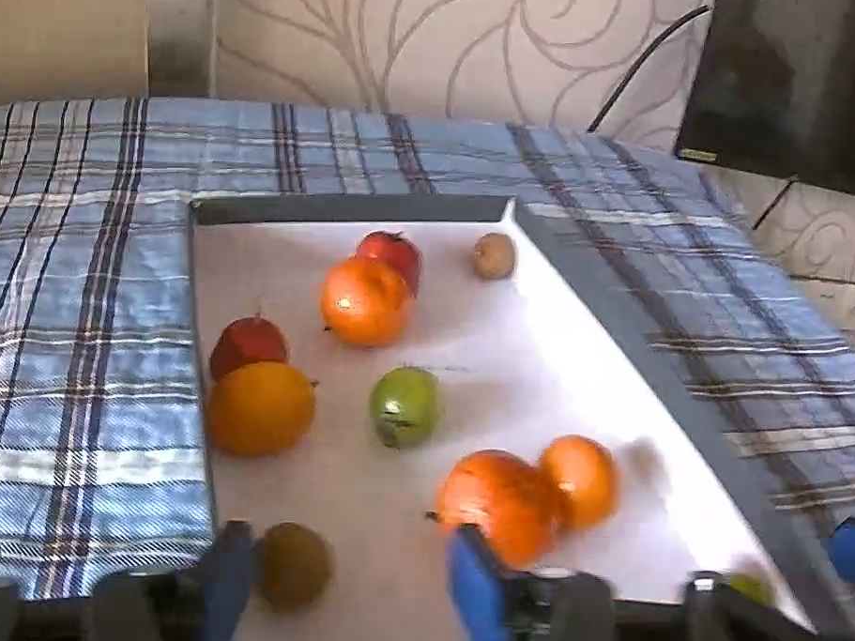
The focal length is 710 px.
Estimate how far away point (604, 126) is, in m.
0.675
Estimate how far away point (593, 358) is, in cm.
29.8
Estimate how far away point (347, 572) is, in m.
0.218
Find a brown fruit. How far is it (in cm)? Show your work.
Position in the image: (295, 556)
Opposite edges: (296, 524), (296, 609)
Size in the image = 609 - 524 = 85 px
Real size ~ 2.6 cm
Depth = focal length * real size / size in the image = 710 * 2.6 / 85 = 21.7 cm
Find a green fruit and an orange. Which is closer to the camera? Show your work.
Green fruit: at (404, 399), depth ~ 25.0 cm
Orange: at (367, 301), depth ~ 28.8 cm
Comparison: 25.0 < 28.8
Closer: green fruit
